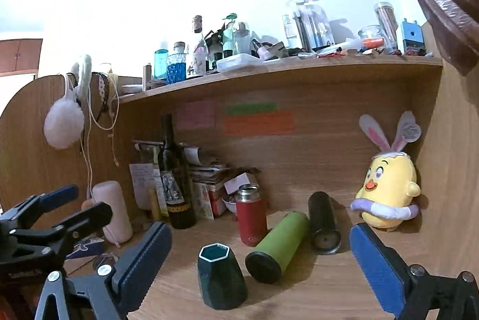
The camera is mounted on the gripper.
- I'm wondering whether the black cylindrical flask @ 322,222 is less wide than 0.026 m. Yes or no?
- No
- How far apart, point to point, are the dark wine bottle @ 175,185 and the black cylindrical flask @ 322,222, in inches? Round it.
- Approx. 14 in
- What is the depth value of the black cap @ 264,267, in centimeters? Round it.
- Approx. 31 cm
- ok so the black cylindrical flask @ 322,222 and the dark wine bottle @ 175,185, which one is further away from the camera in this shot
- The dark wine bottle
